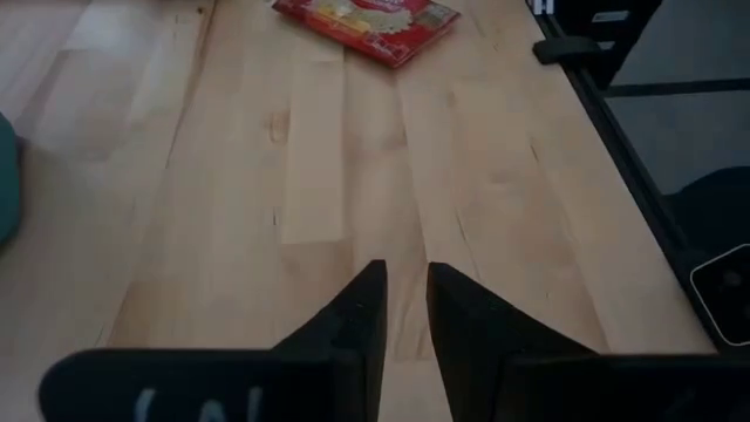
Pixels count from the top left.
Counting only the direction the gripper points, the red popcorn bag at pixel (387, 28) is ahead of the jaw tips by 29.4cm.
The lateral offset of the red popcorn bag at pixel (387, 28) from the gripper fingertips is 0.2cm to the left.
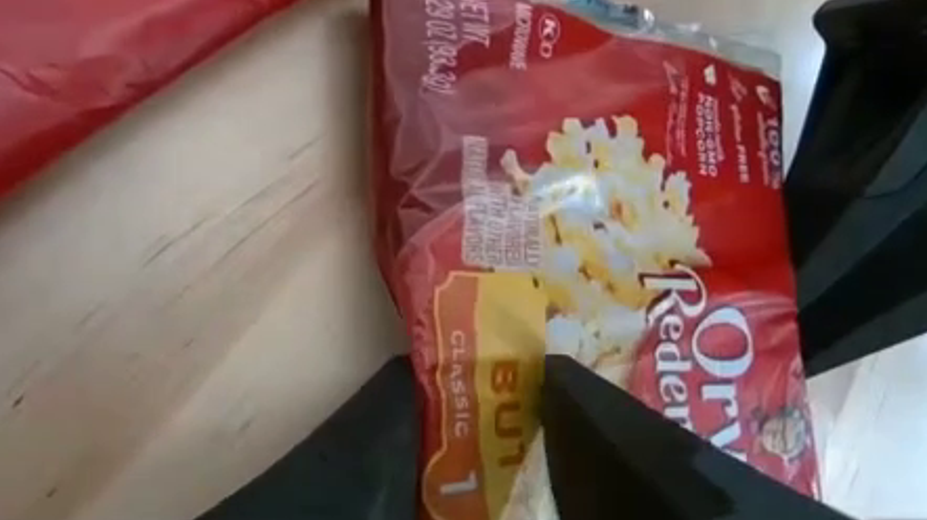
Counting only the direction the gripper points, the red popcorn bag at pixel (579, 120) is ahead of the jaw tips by 1.2cm.
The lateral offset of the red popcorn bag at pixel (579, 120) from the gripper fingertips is 1.4cm to the right.
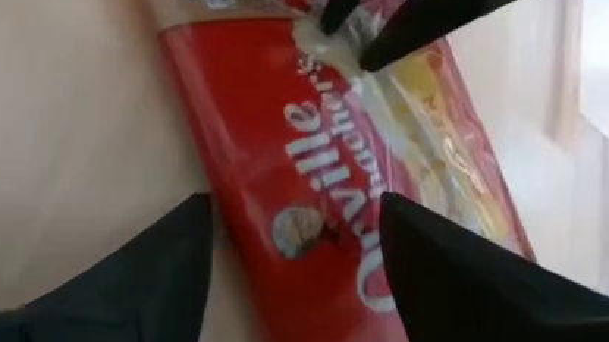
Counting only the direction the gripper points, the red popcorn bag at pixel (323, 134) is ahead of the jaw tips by 1.1cm.
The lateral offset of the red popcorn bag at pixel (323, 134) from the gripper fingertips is 0.6cm to the right.
